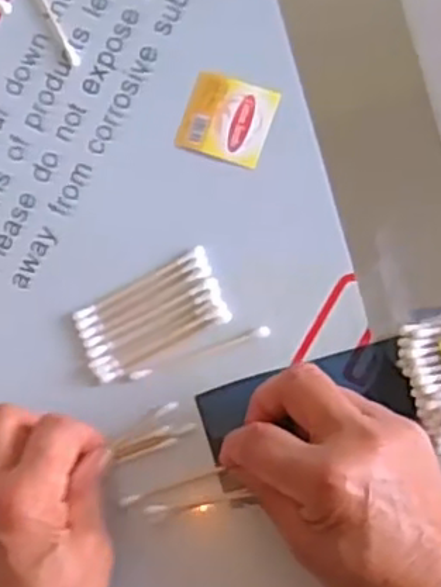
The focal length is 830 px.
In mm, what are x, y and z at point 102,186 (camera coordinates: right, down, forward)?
(-62, -54, 435)

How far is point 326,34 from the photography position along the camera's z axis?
43.9 cm

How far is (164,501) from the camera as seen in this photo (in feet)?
1.306

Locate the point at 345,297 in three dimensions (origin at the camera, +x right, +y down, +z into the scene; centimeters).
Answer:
(6.1, 0.3, 41.4)

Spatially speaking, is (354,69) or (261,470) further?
(354,69)

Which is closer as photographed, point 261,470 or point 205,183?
point 261,470

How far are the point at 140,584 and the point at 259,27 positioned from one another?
0.950 ft

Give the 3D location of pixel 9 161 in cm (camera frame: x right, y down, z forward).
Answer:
(-11.2, -6.9, 44.2)

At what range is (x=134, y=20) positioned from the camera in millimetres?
448

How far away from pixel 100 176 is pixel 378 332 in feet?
0.531

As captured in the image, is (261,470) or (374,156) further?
(374,156)

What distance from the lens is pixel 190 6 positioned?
44.7cm

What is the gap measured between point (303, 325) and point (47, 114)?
0.569 feet

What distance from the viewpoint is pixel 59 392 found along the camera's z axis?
1.354 feet

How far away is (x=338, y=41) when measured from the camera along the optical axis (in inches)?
17.25

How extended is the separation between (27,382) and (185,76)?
0.574ft

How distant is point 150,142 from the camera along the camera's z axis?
1.432 ft

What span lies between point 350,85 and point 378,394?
0.154 m

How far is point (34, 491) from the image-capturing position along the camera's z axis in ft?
1.117

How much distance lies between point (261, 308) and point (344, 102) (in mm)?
110

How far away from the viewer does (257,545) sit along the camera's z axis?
420mm
